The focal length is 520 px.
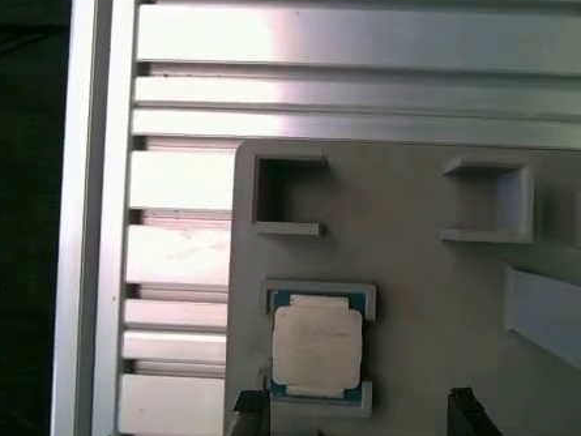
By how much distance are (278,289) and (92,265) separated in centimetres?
10.6

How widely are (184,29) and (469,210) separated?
0.590ft

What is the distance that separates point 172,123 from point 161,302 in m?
0.096

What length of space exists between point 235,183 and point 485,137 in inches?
5.26

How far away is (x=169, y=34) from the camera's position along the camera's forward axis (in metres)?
0.283

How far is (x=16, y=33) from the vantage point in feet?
3.425

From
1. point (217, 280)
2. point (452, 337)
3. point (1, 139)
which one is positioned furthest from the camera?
point (1, 139)

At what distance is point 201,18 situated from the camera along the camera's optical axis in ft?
0.924

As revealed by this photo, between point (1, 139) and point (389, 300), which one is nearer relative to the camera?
point (389, 300)

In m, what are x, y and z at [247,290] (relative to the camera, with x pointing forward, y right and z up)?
(0.270, -0.022, -0.037)

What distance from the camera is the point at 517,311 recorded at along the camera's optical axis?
244mm

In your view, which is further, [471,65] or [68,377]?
[68,377]

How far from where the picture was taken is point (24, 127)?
3.899 ft

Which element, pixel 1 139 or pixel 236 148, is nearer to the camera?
pixel 236 148

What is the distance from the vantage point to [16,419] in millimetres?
1174

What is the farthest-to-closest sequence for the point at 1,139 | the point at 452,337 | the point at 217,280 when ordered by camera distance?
the point at 1,139, the point at 217,280, the point at 452,337

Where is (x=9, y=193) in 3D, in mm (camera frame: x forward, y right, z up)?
(1191, -623, 54)

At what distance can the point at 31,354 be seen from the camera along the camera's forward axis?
46.22 inches

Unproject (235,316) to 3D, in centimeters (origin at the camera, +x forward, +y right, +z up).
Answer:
(27.1, -2.8, -5.1)

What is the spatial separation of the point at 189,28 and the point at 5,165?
107.9 cm

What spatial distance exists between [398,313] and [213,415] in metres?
0.112

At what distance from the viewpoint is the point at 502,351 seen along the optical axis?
0.845 ft

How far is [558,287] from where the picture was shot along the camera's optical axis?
0.197 meters
